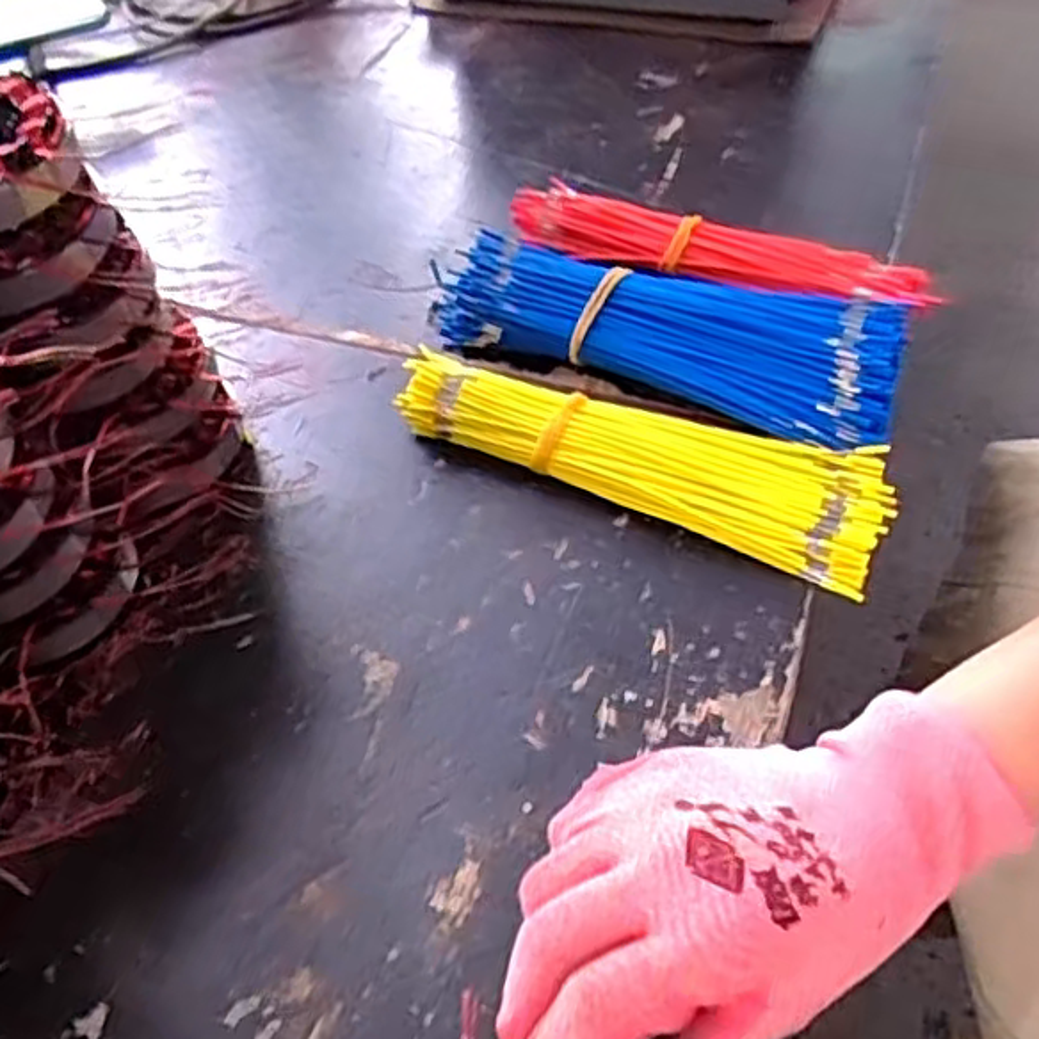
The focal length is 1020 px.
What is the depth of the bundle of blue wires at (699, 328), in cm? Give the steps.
Edges: (432, 303), (896, 388)
Physical size ≈ 25.2 cm
Size in the image = √((896 - 432)² + (388 - 303)²) = 472 px
Depth = focal length · physical size / size in the image = 1020 · 25.2 / 472 = 54.5 cm
